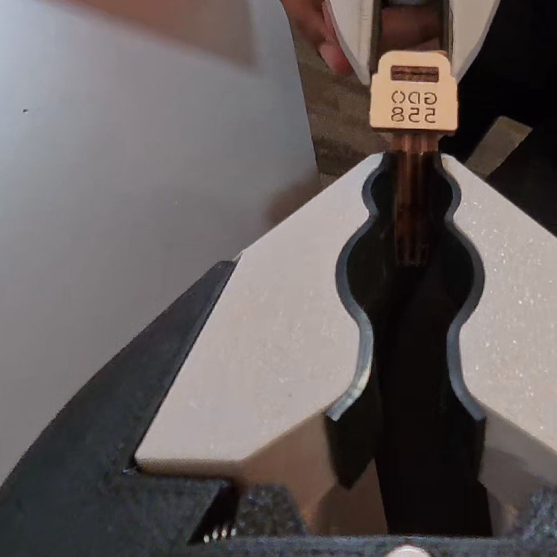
Is distance camera to the layered wooden strip near (410, 215) smaller than 22 cm? (yes/no)
=> Yes.
Depth order question: does the spot at pixel (459, 278) come after the spot at pixel (330, 7) going away from the camera? (yes/no)
=> No.
What is the true 3D distance from the small tan plate near (413, 100) to the layered wooden strip near (410, 215), in centimetres? Digits only.
=> 2.7
Can you tell how far the spot at pixel (93, 495) is from the camera, in centimetres? Digits only.
=> 7.1
i need the depth for the small tan plate near (413, 100)
Report lengths in centimetres. Digits only.
=> 11.9
Report the depth value at the spot at pixel (88, 514). Report lengths in centimetres. Digits only.
=> 7.0
What's the camera's distance to the spot at pixel (360, 221), in centimetres? Digits only.
=> 10.3
From this vantage point, how far off is the spot at pixel (12, 486), in centimetres? Digits only.
=> 7.5
